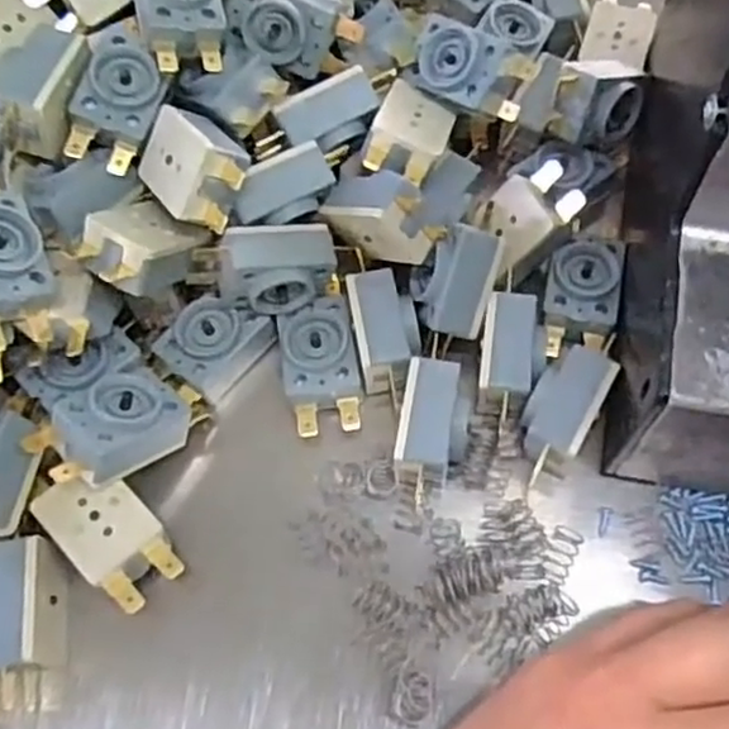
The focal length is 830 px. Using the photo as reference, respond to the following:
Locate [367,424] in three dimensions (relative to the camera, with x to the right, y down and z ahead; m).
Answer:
(0.001, 0.021, 0.300)

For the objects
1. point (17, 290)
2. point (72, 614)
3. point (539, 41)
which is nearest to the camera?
point (17, 290)

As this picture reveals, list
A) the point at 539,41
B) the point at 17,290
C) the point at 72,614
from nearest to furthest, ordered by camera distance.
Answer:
1. the point at 17,290
2. the point at 72,614
3. the point at 539,41

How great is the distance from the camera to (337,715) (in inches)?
10.28

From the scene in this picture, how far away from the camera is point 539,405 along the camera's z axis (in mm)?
274

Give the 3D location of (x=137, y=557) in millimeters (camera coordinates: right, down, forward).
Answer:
(-71, 61, 268)

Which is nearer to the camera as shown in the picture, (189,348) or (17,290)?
(17,290)

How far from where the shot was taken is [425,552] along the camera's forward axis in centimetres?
27.8

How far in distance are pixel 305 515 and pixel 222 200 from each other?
0.109 metres

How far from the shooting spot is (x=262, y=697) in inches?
10.55

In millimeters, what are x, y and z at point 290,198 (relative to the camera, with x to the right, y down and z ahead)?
(-26, -58, 289)

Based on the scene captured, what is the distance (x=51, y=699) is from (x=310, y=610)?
0.084 meters

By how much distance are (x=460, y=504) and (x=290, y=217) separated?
0.378 feet

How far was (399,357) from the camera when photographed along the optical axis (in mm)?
280

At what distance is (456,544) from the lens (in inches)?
10.88

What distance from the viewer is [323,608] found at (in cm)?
27.5

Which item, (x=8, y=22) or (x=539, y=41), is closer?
(x=8, y=22)

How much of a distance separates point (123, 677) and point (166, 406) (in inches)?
3.41

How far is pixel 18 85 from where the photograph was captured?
0.269m

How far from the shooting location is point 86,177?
283 millimetres

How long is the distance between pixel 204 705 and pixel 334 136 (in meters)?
0.194

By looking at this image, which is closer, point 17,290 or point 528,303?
point 17,290
